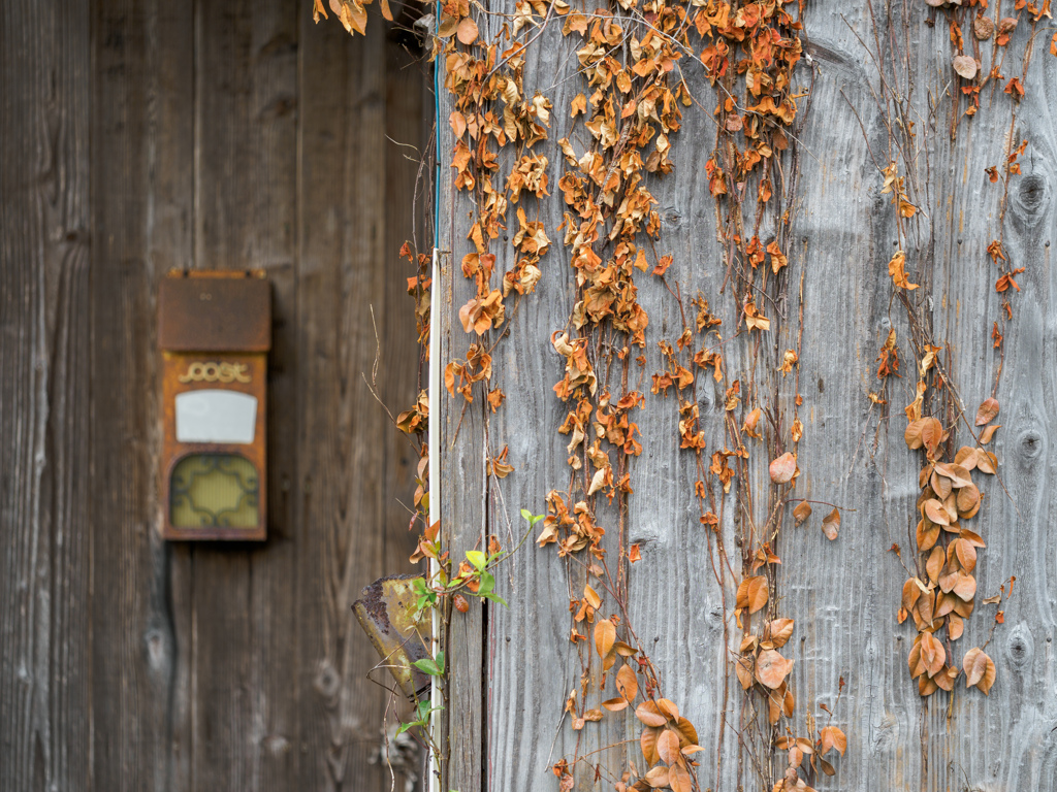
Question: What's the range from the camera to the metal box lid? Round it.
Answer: approx. 1.2 metres

